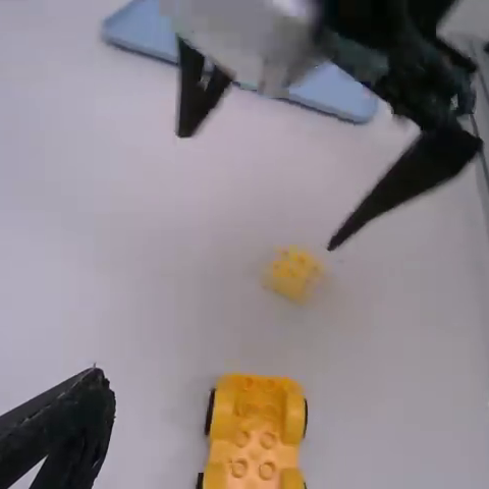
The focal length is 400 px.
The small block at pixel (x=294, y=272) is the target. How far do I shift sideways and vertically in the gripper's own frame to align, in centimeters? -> 0.3 to the left, 8.5 down
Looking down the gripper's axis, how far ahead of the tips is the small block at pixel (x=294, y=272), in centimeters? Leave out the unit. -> 20.8
